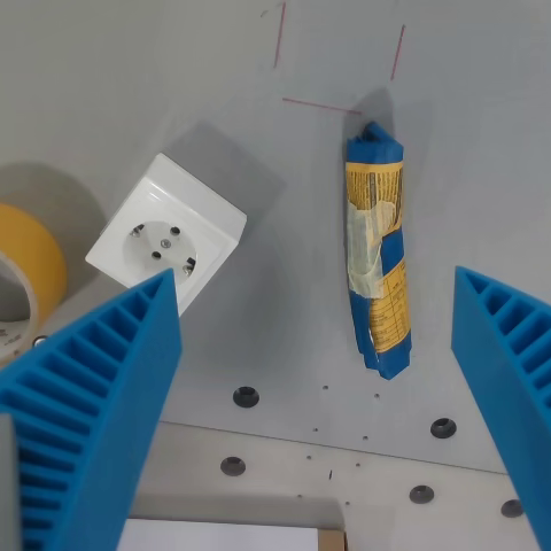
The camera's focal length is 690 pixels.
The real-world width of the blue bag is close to 3.4cm.
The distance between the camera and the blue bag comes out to 39.7cm.
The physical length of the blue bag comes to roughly 15.5cm.
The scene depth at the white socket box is 39.0cm.
